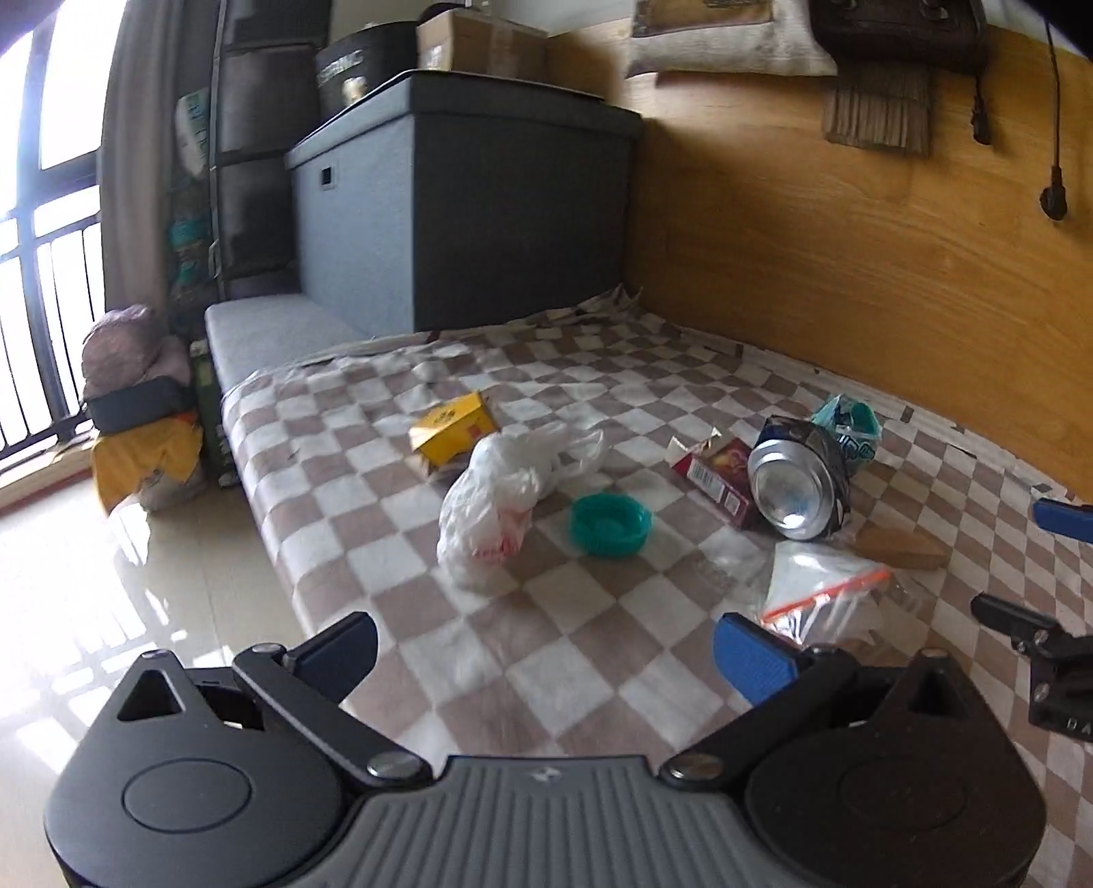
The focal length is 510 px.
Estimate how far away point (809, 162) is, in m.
0.457
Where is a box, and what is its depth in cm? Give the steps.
Pixel: (453, 427)
Edges: (414, 451), (488, 410)
Span in the image = sqrt((488 - 414)^2 + (451 - 410)^2) = 85 px
True span: about 5.6 cm
Depth = focal length * true span / span in the image = 510 * 5.6 / 85 = 33.6 cm
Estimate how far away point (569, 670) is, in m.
0.226
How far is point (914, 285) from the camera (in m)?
0.423
